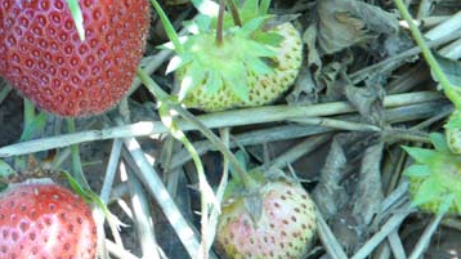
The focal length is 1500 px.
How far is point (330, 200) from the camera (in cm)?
31.2
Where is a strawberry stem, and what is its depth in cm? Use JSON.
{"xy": [195, 123], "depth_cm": 29.2}
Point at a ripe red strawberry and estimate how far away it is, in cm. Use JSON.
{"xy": [52, 34], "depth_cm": 28.4}
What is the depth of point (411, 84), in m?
0.32
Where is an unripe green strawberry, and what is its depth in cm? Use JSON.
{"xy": [255, 79], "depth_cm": 30.0}
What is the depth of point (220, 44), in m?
0.29
